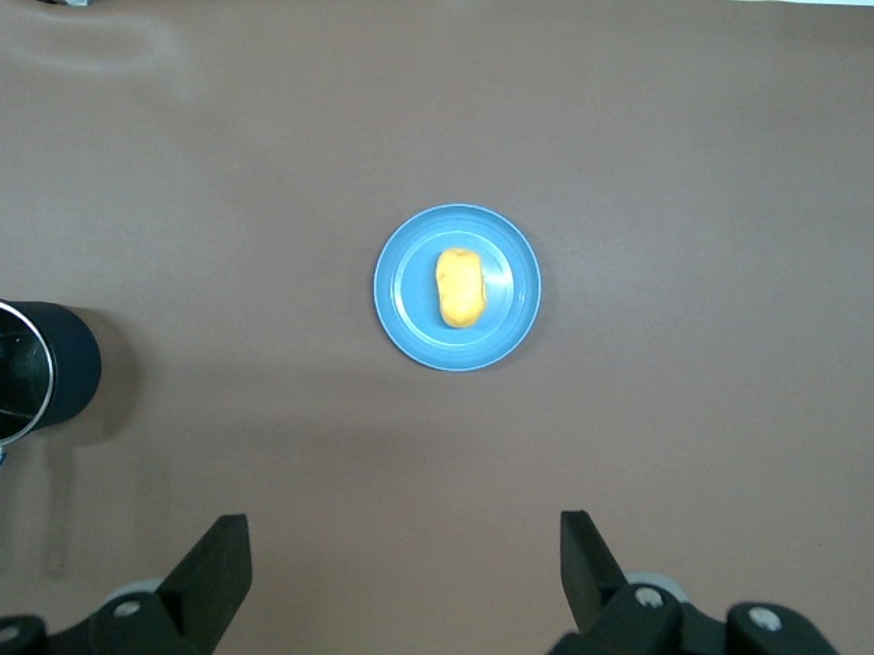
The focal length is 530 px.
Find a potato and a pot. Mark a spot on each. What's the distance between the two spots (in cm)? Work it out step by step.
Potato: pixel (462, 287), depth ≈ 59.4 cm
Pot: pixel (68, 362), depth ≈ 61.1 cm
Offset across the image ≈ 46.6 cm
Depth offset = 61.1 - 59.4 = 1.7 cm
Total distance = √(offset across the image² + depth offset²) = √(46.6² + 1.7²) = 46.6 cm
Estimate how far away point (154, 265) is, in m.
0.663
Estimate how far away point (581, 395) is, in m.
0.643
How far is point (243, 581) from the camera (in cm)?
14.4
